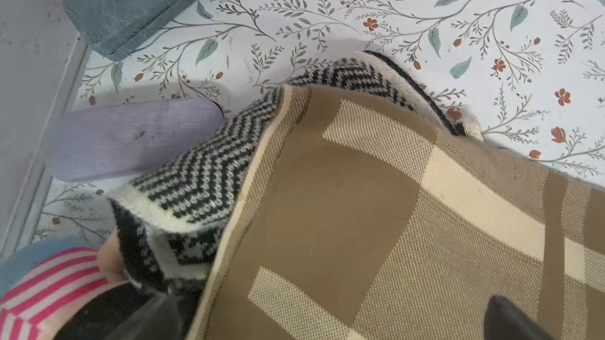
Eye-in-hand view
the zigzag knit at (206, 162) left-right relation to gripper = left
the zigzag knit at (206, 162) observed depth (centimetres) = 22.7
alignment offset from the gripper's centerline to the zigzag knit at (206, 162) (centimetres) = 9.2 left and 3.4 down
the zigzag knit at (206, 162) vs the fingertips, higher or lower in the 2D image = higher
